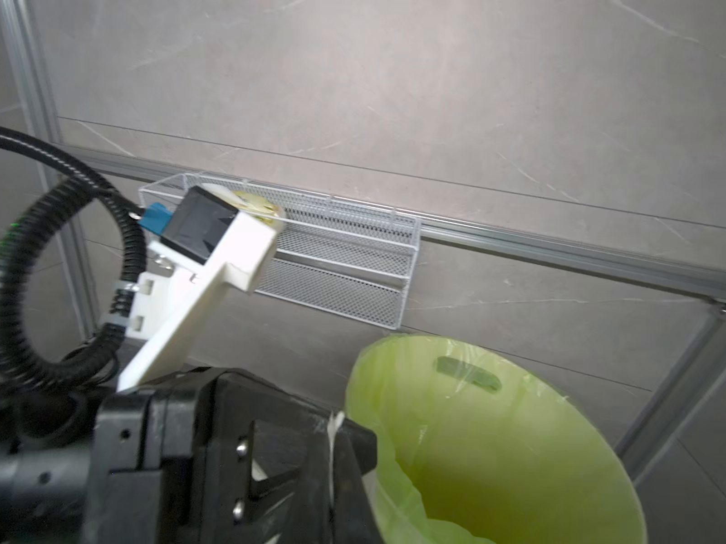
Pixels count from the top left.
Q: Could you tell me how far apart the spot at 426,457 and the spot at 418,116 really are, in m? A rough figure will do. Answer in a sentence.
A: The real-world distance between the spot at 426,457 and the spot at 418,116 is approximately 0.45 m.
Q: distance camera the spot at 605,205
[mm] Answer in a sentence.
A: From the viewpoint of this photo, the spot at 605,205 is 459 mm away.
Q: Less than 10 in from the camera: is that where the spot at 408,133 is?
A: no
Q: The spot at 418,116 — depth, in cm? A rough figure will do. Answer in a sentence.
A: The spot at 418,116 appears at a camera distance of 45 cm.
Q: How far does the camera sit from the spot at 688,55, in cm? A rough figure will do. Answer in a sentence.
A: The spot at 688,55 appears at a camera distance of 39 cm.
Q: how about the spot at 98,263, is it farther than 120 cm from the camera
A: no
